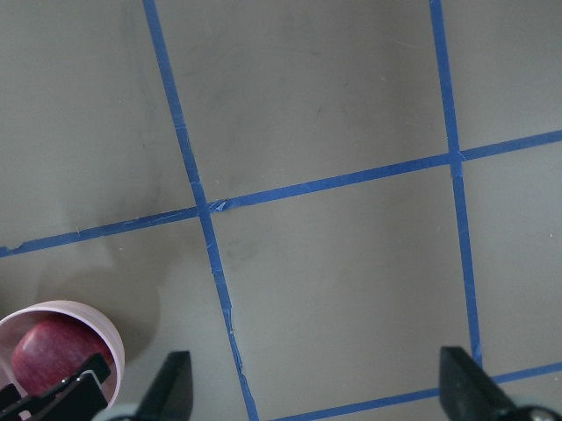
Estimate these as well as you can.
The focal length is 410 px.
1. What distance is pixel (183,187) from the camera at? (in cm)
37.2 centimetres
2. Not the pixel distance, the real one: how far is pixel (440,189) from pixel (550,196)? (in cm)
10.5 centimetres
3. If I'm looking through this camera, how far away is pixel (440,189)? (in cm)
37.6 centimetres
4. depth from camera for pixel (443,171)
(in cm)
37.3 centimetres
5. what is distance of pixel (271,400) to the camera
(in cm)
42.0 centimetres
6. Pixel (145,296) is how far from the camera? (in cm)
39.4 centimetres
